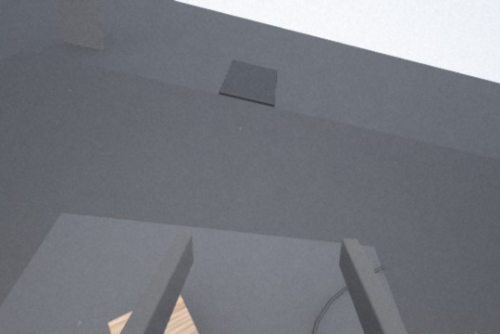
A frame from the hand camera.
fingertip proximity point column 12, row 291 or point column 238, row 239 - point column 238, row 239
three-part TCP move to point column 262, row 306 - left: 0.3 centimetres, down: 11.0 centimetres, forward: 8.1 centimetres
